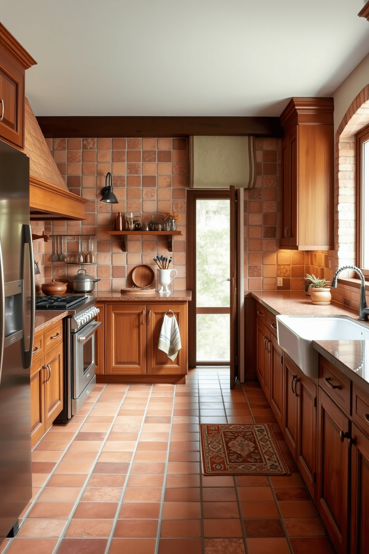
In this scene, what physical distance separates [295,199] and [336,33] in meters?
1.58

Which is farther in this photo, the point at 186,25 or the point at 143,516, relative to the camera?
the point at 186,25

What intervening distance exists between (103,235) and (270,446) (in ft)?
9.43

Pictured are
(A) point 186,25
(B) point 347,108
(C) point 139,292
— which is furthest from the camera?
(C) point 139,292

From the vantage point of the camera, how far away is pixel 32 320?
230 cm

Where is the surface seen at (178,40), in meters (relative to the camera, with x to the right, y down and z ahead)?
(-0.04, -1.54, 3.06)

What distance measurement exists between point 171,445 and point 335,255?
213 cm

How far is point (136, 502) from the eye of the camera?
8.15 ft

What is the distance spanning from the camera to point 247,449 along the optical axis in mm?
3137

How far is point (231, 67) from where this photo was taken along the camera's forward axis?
3512mm

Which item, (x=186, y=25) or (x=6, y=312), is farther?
(x=186, y=25)

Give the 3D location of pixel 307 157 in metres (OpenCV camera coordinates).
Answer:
(1.10, -1.07, 4.22)

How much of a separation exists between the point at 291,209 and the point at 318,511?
9.32ft

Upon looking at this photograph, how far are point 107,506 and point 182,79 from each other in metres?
3.07

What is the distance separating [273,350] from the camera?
143 inches

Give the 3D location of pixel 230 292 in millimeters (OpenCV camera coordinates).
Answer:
(439, 148, 4504)

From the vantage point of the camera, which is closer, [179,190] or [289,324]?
[289,324]

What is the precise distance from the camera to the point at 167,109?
452cm

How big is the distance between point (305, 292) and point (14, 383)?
118 inches

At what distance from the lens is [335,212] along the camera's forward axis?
4.14 meters

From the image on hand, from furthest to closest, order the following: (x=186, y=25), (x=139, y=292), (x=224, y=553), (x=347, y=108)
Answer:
(x=139, y=292) > (x=347, y=108) > (x=186, y=25) > (x=224, y=553)

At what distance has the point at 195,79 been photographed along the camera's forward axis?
3.75 metres

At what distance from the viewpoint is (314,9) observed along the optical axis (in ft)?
8.74
